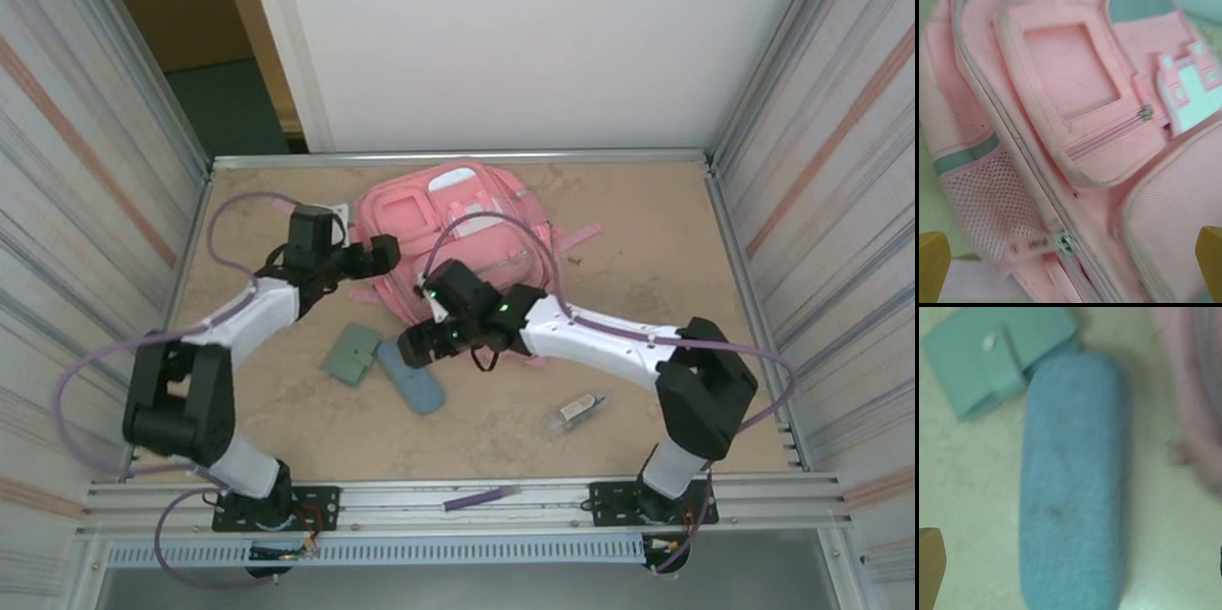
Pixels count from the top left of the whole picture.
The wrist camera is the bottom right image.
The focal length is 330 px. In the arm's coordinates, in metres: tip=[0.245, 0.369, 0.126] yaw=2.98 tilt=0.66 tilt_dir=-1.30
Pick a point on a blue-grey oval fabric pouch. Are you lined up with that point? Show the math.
Blue-grey oval fabric pouch: pixel (1075, 493)
Where the gripper would land, going straight down: (1143, 502)
Error right in the image ≈ -0.031 m
Error up in the image ≈ 0.007 m
Image right, in the arm's axes = (cos(yaw), sin(yaw)) = (cos(2.98), sin(2.98)) = (-0.987, 0.161)
Image up, in the arm's axes = (-sin(yaw), cos(yaw)) = (-0.161, -0.987)
Move = error right · image right + error up · image up = -0.031 · (-0.987, 0.161) + 0.007 · (-0.161, -0.987) = (0.029, -0.012) m
Goal = tip + move = (0.245, 0.369) + (0.029, -0.012) = (0.274, 0.357) m
Distance to move = √(0.029² + (-0.012)²) = 0.031 m
Lined up (within 0.02 m)? 0.031 ≥ 0.02, so no
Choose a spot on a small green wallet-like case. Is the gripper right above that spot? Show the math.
Small green wallet-like case: pixel (999, 347)
Where the gripper would land, going straight down: (1143, 502)
Error right in the image ≈ -0.088 m
Error up in the image ≈ 0.099 m
Image right, in the arm's axes = (cos(yaw), sin(yaw)) = (cos(2.98), sin(2.98)) = (-0.987, 0.161)
Image up, in the arm's axes = (-sin(yaw), cos(yaw)) = (-0.161, -0.987)
Move = error right · image right + error up · image up = -0.088 · (-0.987, 0.161) + 0.099 · (-0.161, -0.987) = (0.071, -0.112) m
Goal = tip + move = (0.245, 0.369) + (0.071, -0.112) = (0.316, 0.257) m
Distance to move = √(0.071² + (-0.112)²) = 0.133 m
Lined up (within 0.02 m)? 0.133 ≥ 0.02, so no
